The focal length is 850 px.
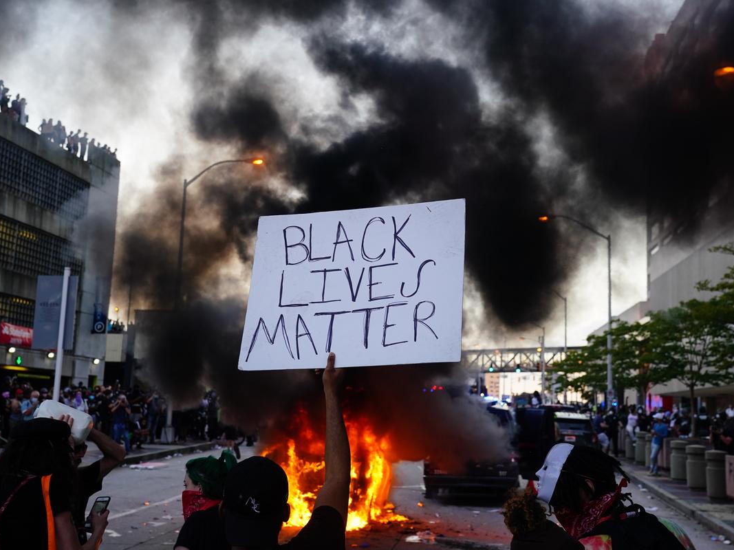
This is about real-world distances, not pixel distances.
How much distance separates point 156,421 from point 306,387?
15.4 metres

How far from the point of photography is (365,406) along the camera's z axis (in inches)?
437

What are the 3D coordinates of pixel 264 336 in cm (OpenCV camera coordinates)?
(-45, 27, 374)

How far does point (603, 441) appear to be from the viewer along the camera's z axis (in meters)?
24.8

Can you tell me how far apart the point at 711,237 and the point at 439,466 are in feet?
116

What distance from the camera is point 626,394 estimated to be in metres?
71.4

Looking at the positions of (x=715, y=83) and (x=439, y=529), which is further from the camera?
(x=715, y=83)

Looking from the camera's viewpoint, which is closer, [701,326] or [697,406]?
[701,326]

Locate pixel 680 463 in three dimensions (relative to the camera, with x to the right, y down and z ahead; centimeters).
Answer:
(689, 415, 1871)

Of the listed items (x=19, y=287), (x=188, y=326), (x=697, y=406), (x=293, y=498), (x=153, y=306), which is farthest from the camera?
(x=697, y=406)

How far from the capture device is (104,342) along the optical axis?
4077cm

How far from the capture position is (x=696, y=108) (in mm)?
32328

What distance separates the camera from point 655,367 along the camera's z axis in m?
29.9

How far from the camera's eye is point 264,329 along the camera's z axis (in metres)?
3.75

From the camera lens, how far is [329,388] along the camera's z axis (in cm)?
313

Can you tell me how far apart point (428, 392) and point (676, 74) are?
2925cm

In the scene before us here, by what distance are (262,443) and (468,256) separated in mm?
7141

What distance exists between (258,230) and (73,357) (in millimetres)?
35891

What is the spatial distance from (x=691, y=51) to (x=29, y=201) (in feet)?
100

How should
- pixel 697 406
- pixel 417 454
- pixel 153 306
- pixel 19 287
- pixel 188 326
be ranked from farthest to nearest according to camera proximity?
pixel 697 406, pixel 19 287, pixel 153 306, pixel 188 326, pixel 417 454

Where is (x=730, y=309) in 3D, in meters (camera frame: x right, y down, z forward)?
(9.05, 0.85, 21.21)

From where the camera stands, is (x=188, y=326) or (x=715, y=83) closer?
(x=188, y=326)

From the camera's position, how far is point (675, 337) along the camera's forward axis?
91.6ft
